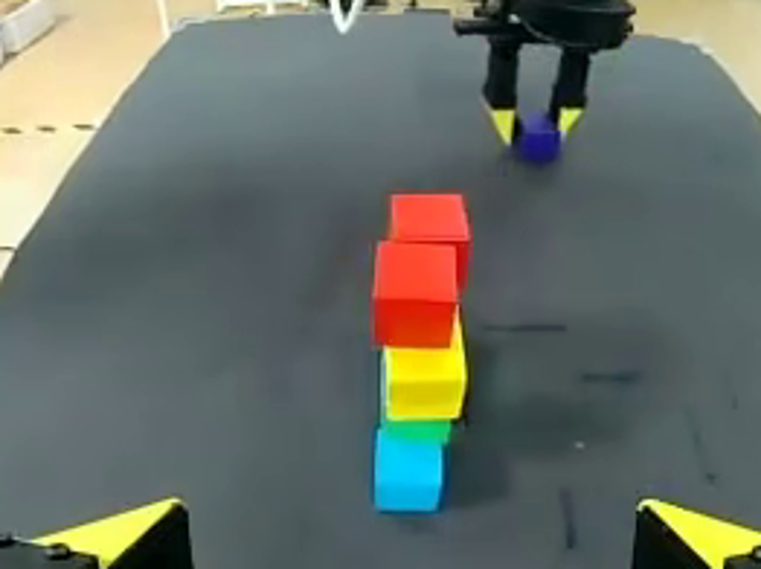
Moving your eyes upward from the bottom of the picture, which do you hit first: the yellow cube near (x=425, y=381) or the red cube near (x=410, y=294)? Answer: the yellow cube
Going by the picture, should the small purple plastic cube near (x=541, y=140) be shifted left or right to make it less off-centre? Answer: left
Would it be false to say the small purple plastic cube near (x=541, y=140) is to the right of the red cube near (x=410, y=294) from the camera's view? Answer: no
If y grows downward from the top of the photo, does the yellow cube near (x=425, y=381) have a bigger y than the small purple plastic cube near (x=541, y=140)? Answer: yes
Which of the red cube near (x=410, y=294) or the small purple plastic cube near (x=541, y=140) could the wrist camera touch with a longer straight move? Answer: the small purple plastic cube
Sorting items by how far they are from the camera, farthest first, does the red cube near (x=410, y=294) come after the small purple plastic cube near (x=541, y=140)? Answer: yes
